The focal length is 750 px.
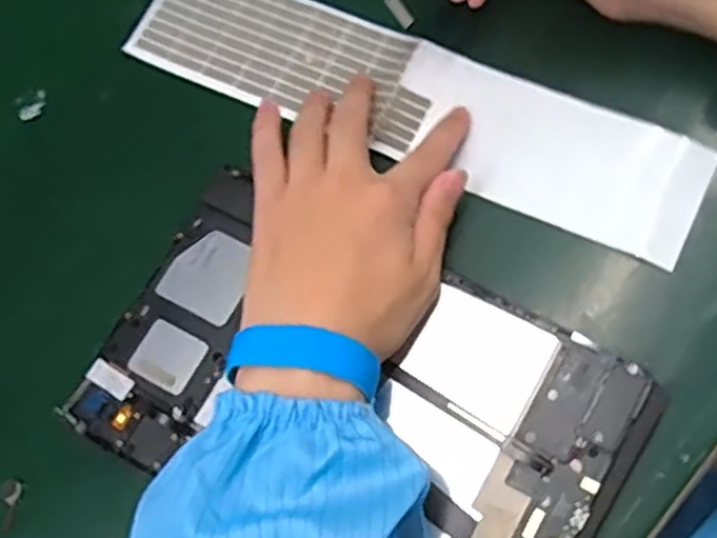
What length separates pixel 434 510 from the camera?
322 millimetres

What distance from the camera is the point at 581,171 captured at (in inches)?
14.79

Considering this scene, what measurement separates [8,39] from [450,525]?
1.319 feet

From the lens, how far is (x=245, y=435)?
0.282 metres

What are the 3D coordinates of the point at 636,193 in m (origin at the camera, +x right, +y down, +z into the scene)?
(0.141, -0.039, 0.365)

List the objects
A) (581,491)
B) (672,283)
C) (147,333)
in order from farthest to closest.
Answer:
(147,333) → (672,283) → (581,491)

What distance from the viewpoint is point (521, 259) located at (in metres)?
0.367

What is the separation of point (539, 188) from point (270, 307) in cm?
15.2

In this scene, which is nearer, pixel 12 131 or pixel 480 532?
pixel 480 532

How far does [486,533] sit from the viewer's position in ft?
1.023

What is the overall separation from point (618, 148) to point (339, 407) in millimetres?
202

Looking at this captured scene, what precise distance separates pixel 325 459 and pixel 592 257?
17.0cm

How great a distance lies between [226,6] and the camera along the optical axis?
0.455m

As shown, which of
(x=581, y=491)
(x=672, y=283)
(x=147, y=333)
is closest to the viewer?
(x=581, y=491)

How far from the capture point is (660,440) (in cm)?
32.1

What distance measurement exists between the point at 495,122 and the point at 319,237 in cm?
13.0

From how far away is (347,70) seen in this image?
427 mm

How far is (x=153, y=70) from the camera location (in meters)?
0.453

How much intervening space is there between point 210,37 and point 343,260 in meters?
0.195

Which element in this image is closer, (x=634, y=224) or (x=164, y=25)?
(x=634, y=224)

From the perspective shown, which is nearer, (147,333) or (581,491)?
(581,491)

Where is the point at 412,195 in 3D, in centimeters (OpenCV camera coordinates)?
(2.7, -3.3, 35.2)

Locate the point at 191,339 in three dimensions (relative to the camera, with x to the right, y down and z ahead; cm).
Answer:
(-7.7, 3.5, 37.6)
